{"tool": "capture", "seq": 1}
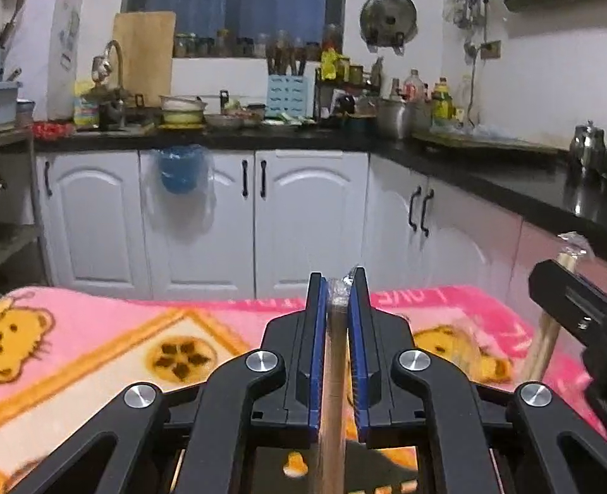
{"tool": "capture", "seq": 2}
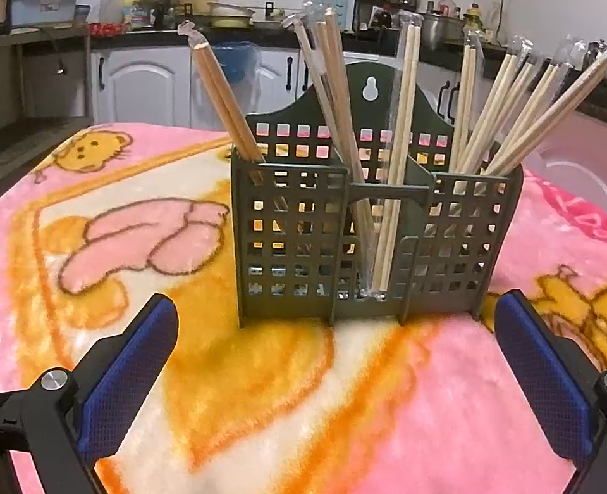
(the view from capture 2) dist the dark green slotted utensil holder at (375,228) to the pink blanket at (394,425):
0.12m
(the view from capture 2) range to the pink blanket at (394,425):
0.19m
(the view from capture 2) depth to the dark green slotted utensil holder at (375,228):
0.24m
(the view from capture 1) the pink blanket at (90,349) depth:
0.43m
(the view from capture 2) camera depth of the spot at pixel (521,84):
0.22m
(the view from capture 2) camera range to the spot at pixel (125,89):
1.32m
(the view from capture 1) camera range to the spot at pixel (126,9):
1.53m
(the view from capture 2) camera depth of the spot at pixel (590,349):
0.23m
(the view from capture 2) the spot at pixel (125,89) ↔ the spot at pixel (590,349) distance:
1.58m
